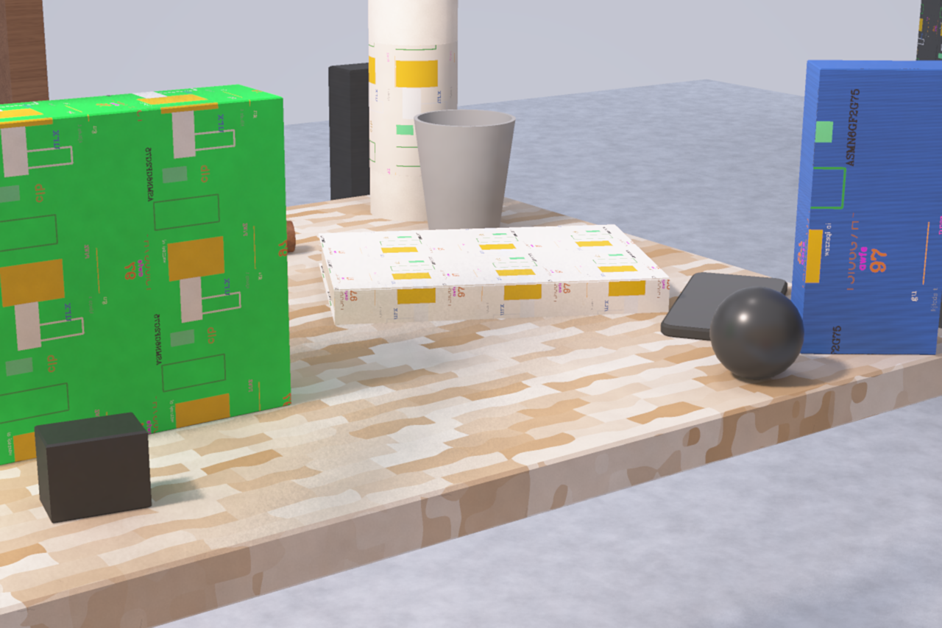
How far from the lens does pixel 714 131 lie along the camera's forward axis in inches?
237.33

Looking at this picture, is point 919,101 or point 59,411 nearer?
point 59,411

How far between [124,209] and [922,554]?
1913 millimetres

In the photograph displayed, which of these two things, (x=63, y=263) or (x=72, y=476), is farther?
(x=63, y=263)

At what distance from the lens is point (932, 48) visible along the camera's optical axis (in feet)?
19.848

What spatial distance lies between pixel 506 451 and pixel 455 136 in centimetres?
46.6

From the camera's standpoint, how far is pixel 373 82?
135.7 centimetres

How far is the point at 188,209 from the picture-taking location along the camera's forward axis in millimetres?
862

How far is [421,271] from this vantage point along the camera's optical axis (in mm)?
1121

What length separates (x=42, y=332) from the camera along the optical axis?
0.833m

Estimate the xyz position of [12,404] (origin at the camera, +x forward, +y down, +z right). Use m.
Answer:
(0.833, 0.047, -0.238)

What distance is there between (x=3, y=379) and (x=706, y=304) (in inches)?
19.39

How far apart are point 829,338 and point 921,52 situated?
17.755 feet

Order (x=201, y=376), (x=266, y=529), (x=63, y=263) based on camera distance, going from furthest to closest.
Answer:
(x=201, y=376)
(x=63, y=263)
(x=266, y=529)

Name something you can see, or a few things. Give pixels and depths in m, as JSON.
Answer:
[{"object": "ball", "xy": [756, 332], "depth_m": 0.948}, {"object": "cup", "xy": [464, 166], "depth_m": 1.284}]

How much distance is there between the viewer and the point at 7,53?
8.630ft

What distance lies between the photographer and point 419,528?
0.808 m

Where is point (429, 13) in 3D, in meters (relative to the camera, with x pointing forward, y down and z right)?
(1.324, -0.249, -0.034)
